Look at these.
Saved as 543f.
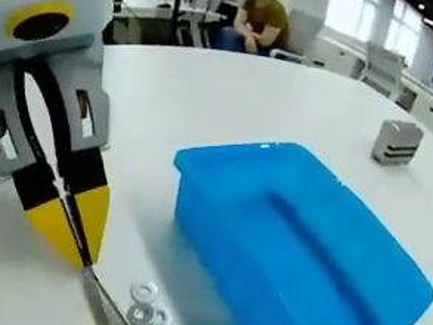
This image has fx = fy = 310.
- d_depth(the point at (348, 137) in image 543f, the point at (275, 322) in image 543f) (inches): 13.9
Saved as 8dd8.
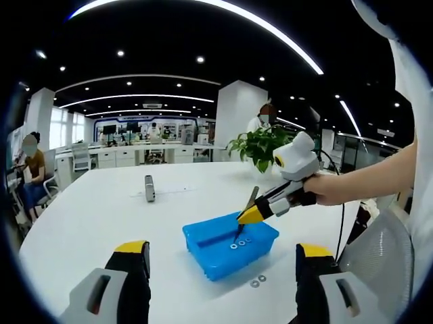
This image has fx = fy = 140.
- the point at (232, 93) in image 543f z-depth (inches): 19.9
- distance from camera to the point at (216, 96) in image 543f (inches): 18.6
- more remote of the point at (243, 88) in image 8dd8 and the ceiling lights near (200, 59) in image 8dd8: point at (243, 88) in image 8dd8
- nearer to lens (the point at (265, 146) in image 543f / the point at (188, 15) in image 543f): point at (265, 146) in image 543f
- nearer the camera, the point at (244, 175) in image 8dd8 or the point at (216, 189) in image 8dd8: point at (216, 189) in image 8dd8
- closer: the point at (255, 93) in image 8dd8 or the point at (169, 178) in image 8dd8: point at (169, 178) in image 8dd8
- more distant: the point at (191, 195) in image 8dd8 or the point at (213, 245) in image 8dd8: point at (191, 195) in image 8dd8
